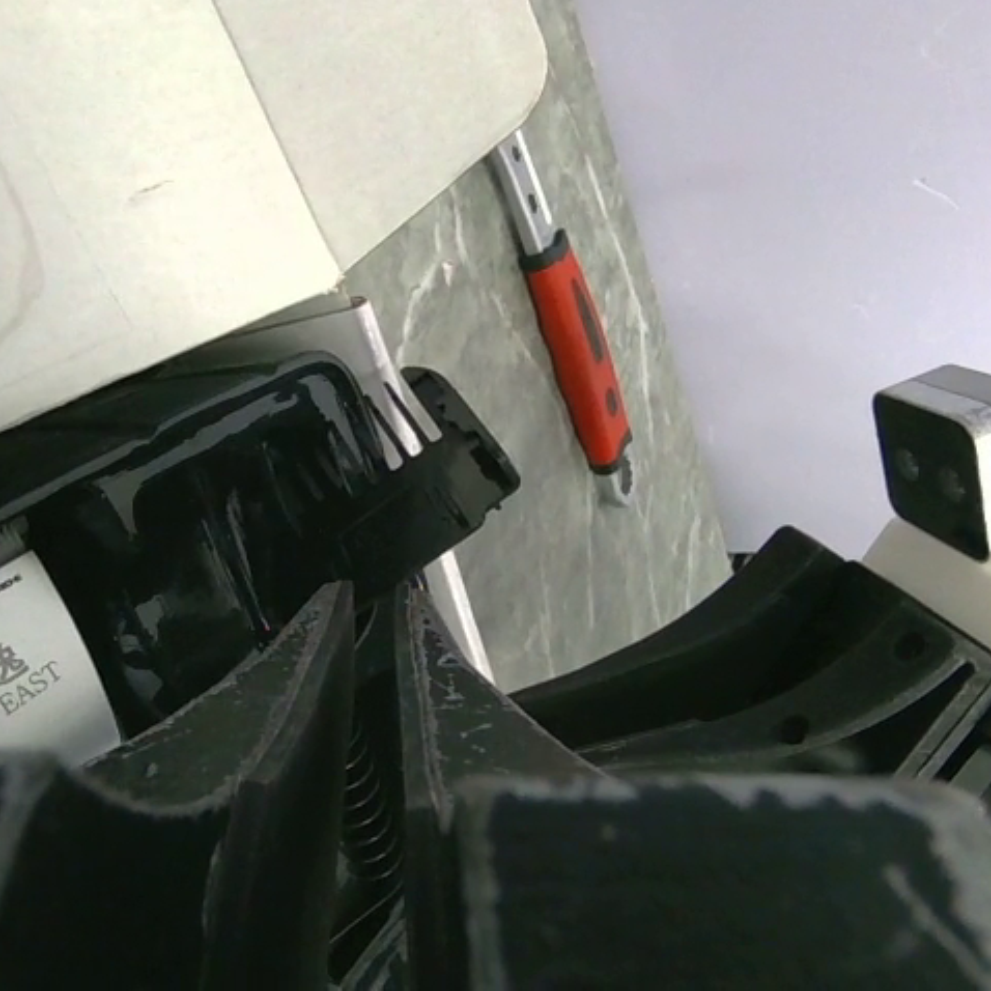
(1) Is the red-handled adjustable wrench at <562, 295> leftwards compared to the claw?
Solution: Nope.
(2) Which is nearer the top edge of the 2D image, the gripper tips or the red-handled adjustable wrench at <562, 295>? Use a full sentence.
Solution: The red-handled adjustable wrench at <562, 295> is nearer the top of the 2D image than the gripper tips.
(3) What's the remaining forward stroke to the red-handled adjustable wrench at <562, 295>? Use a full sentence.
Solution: Measured along the approach axis, the fingertips are short of the red-handled adjustable wrench at <562, 295> by 22.4cm.
